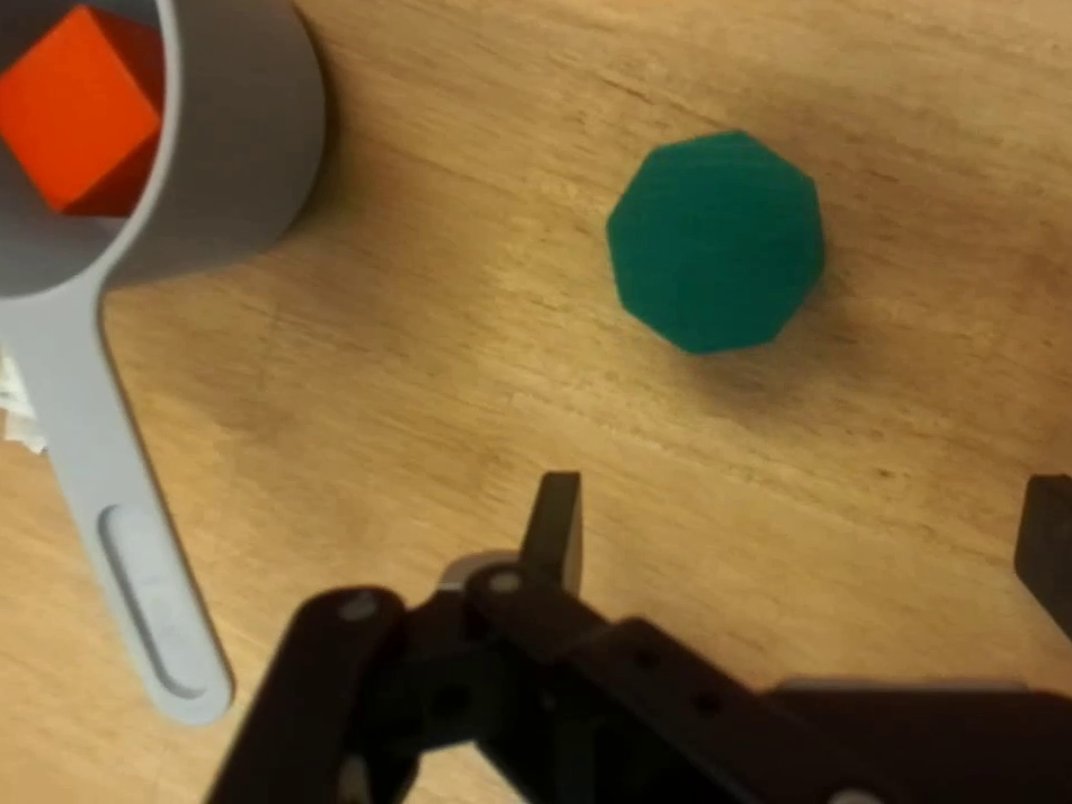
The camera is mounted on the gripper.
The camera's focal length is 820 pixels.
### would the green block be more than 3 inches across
no

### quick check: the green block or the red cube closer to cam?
the green block

